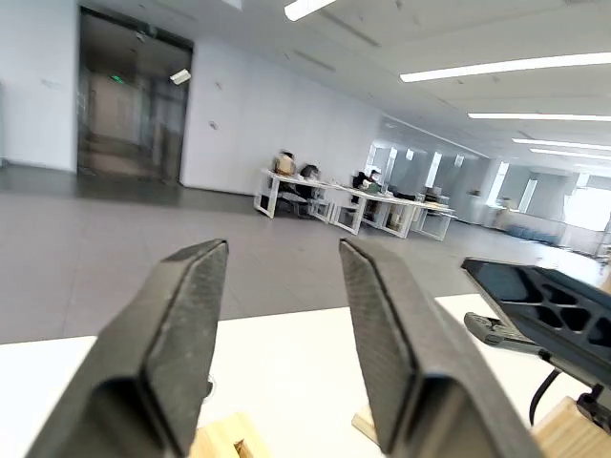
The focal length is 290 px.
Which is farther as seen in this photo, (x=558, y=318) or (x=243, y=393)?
(x=243, y=393)

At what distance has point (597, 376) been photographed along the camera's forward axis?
11.9 cm

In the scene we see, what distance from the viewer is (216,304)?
3.36 inches

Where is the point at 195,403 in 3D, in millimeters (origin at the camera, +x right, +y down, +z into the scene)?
(-25, 39, 69)

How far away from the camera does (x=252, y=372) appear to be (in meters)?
0.425

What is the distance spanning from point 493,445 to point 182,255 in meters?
0.076

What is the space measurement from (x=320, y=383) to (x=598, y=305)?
0.381m

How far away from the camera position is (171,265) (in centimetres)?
7.2

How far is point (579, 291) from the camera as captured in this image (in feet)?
0.402

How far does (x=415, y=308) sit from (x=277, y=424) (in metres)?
0.361

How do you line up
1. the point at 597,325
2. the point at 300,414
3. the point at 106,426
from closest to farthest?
1. the point at 106,426
2. the point at 597,325
3. the point at 300,414

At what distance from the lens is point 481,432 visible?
4.6 centimetres

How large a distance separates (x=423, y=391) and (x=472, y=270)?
0.104m

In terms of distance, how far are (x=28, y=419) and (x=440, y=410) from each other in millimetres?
407

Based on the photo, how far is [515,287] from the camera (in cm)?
12.9

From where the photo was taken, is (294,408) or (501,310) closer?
(501,310)

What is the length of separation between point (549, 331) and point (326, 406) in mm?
337

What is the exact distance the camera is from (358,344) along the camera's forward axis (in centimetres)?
8.0

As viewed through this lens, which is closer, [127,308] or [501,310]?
[127,308]

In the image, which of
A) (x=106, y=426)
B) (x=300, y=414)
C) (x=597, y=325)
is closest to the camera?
(x=106, y=426)

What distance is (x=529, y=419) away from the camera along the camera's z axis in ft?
1.487

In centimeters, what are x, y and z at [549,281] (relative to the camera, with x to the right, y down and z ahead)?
(10.7, 1.7, 12.5)

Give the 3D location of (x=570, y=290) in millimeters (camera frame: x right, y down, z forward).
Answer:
(114, 21, 123)
